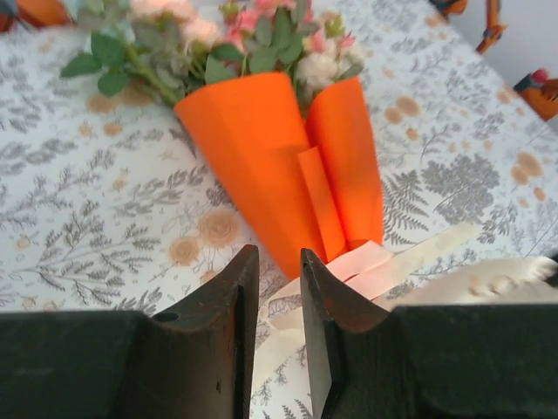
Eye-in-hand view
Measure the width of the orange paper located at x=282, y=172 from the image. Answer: ~15.6 cm
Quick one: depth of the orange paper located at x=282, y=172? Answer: ~30.7 cm
